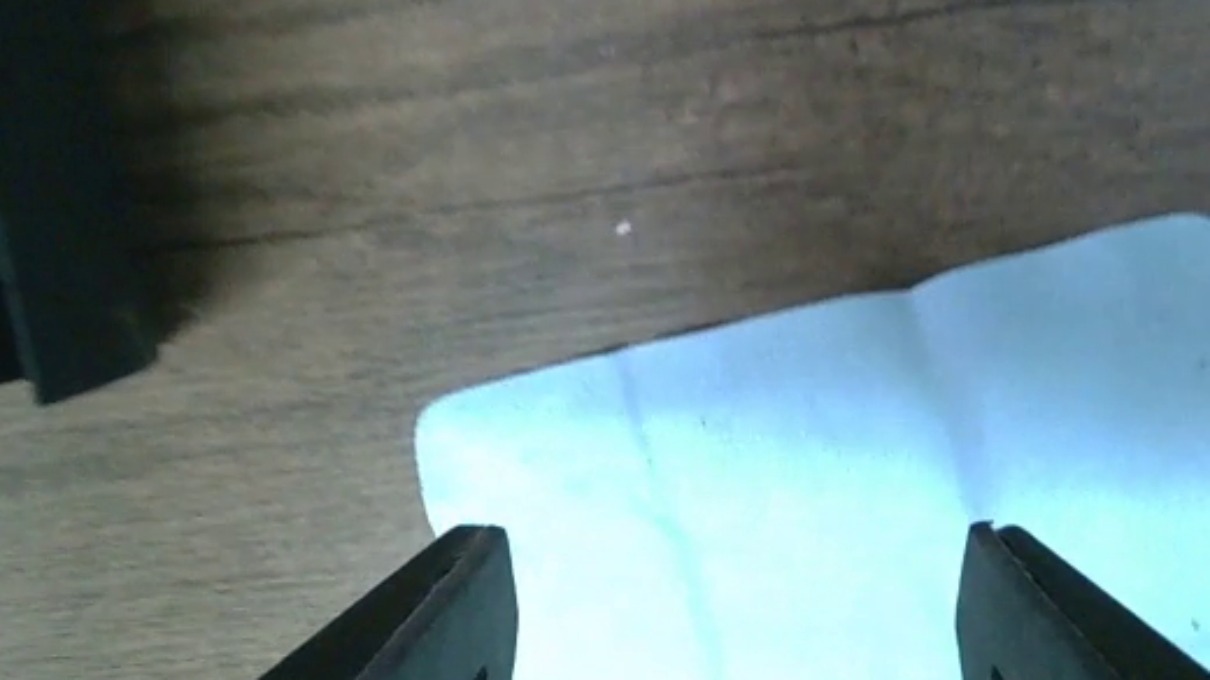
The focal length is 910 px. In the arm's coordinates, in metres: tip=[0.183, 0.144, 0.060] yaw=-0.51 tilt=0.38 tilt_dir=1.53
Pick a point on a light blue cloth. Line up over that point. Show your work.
Light blue cloth: at (738, 504)
Spot straight below the gripper: (792, 435)
Gap right in the picture ≈ -0.008 m
Gap up in the picture ≈ -0.012 m
Picture right, in the arm's axes = (cos(yaw), sin(yaw)) = (cos(-0.51), sin(-0.51)) = (0.873, -0.488)
Picture up, in the arm's axes = (-sin(yaw), cos(yaw)) = (0.488, 0.873)
Move = gap right × picture right + gap up × picture up = -0.008 × (0.873, -0.488) + (-0.012) × (0.488, 0.873) = (-0.013, -0.007) m
Target = tip + move = (0.183, 0.144) + (-0.013, -0.007) = (0.170, 0.137) m
Length of the move = √((-0.013)² + (-0.007)²) = 0.015 m
Lined up before the move (within 0.02 m)? 0.015 < 0.02, so yes
